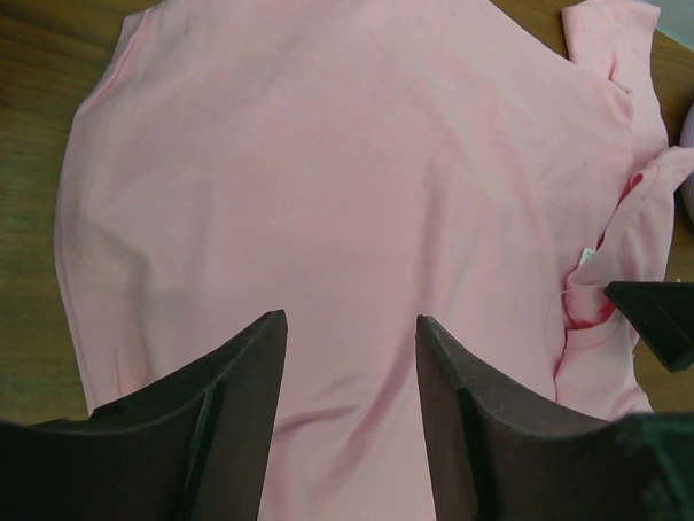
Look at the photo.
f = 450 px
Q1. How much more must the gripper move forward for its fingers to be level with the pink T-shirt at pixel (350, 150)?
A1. 16.5 centimeters.

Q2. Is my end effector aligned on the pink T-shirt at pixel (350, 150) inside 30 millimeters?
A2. No.

